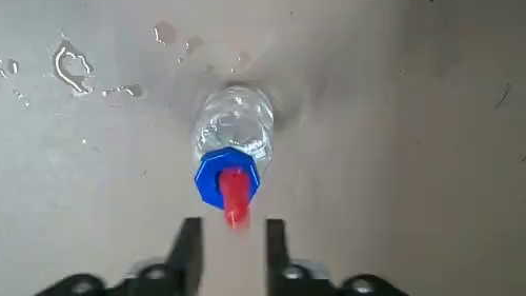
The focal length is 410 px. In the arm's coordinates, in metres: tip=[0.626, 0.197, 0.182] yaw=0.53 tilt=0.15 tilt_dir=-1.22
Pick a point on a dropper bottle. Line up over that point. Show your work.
Dropper bottle: at (235, 124)
Going straight down, the gripper lands at: (246, 158)
Gap right in the picture ≈ -0.009 m
Gap up in the picture ≈ 0.006 m
Picture right, in the arm's axes = (cos(yaw), sin(yaw)) = (cos(0.53), sin(0.53)) = (0.863, 0.506)
Picture up, in the arm's axes = (-sin(yaw), cos(yaw)) = (-0.506, 0.863)
Move = gap right * picture right + gap up * picture up = -0.009 * (0.863, 0.506) + 0.006 * (-0.506, 0.863) = (-0.011, 0.001) m
Target = tip + move = (0.626, 0.197) + (-0.011, 0.001) = (0.615, 0.198) m
Distance to move = sqrt((-0.011)^2 + 0.001^2) = 0.011 m
Lined up before moving (within 0.02 m)? 0.011 < 0.02, so yes
